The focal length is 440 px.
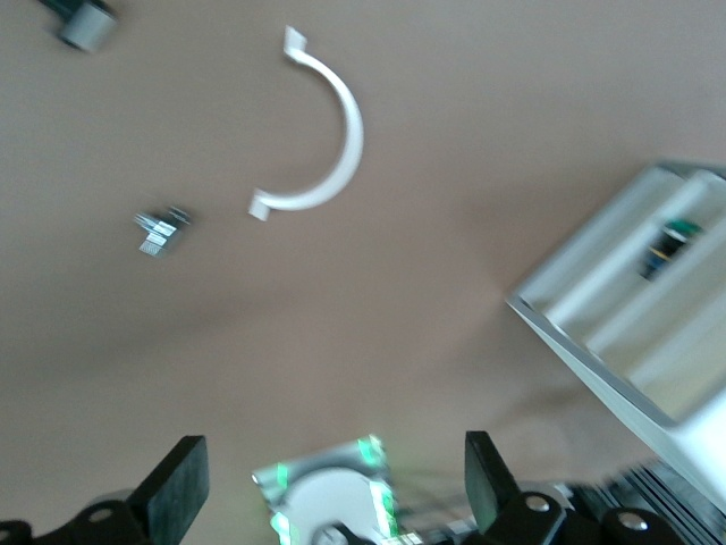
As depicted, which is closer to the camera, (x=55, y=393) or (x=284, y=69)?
(x=284, y=69)

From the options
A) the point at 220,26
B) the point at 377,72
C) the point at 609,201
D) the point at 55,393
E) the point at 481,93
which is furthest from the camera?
the point at 609,201

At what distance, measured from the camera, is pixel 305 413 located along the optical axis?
0.627m

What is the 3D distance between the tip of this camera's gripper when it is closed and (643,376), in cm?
37.8

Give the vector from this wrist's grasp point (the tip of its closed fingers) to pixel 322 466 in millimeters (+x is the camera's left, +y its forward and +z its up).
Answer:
(57, 505, -226)

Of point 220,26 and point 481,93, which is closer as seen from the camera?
point 220,26

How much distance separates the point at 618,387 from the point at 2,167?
65.2 centimetres

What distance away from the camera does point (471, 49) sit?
48.6 centimetres

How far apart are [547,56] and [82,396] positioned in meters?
0.699

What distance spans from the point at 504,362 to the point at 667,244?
268mm

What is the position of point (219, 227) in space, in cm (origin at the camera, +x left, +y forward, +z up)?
(16.9, 50.5, 5.7)

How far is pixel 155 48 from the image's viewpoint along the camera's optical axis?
1.403 feet

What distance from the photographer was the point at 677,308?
46.3 cm

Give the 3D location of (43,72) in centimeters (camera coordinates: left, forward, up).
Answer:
(30.9, 41.7, 19.6)

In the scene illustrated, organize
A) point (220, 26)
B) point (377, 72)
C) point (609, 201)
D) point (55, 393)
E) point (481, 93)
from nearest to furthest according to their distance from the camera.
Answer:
point (220, 26) < point (377, 72) < point (481, 93) < point (55, 393) < point (609, 201)

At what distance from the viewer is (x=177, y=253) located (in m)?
0.507

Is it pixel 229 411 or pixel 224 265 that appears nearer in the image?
pixel 224 265

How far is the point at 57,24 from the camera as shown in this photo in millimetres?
406

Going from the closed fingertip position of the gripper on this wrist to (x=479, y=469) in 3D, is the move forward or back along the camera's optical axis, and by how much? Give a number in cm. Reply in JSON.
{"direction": "back", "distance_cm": 3.5}

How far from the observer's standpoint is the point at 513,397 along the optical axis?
696 mm

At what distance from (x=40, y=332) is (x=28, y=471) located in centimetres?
21.1

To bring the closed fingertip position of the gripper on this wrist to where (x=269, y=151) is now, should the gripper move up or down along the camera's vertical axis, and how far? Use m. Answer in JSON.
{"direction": "up", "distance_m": 0.201}

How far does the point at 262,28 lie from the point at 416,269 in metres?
0.325

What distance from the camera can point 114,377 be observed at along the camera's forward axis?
0.548 metres

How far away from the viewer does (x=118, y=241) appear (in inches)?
19.22

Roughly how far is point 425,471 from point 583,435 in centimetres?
28.9

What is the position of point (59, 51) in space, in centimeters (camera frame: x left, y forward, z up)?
(29.1, 41.4, 21.4)
